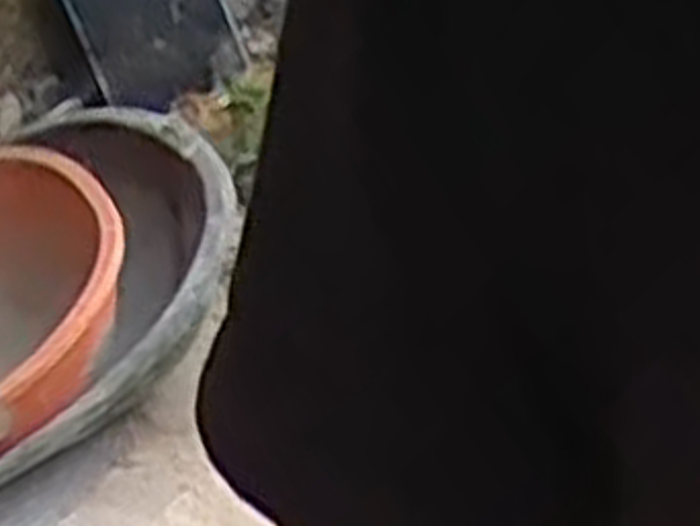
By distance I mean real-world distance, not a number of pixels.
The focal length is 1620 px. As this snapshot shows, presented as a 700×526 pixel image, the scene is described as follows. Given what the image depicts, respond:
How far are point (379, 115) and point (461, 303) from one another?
1.71 inches

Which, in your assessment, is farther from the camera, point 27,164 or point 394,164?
point 27,164

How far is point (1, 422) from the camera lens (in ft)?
3.841

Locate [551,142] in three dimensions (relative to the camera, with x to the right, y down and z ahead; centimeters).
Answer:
(4.0, -2.4, 32.7)

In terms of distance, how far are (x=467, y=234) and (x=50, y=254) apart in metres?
1.099

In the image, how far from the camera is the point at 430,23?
300mm

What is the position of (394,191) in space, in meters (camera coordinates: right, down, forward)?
(0.008, -0.014, 0.312)

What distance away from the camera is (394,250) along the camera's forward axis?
0.316 m

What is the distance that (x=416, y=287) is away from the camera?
32.0 cm

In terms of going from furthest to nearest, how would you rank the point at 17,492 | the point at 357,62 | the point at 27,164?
1. the point at 27,164
2. the point at 17,492
3. the point at 357,62

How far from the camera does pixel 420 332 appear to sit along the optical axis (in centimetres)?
32.3

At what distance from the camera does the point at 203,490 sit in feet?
4.044

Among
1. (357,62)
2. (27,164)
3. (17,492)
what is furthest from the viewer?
(27,164)

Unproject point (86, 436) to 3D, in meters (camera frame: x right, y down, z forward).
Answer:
(-0.199, 0.132, 1.214)

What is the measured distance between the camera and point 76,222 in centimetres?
138.7

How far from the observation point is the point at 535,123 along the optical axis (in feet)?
1.060

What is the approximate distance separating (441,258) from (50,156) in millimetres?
1108

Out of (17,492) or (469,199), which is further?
(17,492)

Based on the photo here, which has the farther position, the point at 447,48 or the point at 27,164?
the point at 27,164

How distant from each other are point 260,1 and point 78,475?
3.948 feet

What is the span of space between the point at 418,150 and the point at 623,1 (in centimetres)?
5.1

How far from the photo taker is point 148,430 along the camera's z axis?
1259 millimetres

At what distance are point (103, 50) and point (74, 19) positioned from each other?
0.052 metres
